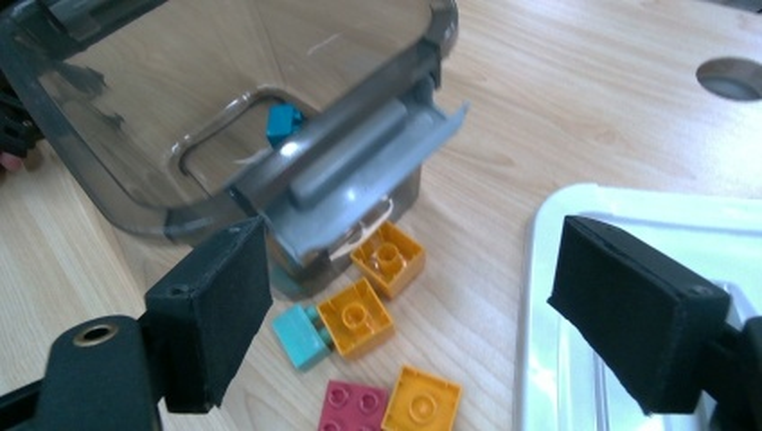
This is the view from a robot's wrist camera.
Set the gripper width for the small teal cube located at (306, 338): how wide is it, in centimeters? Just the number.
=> 2.2
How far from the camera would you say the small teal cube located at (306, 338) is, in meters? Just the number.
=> 0.212
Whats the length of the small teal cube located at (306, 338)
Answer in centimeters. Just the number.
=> 3.4
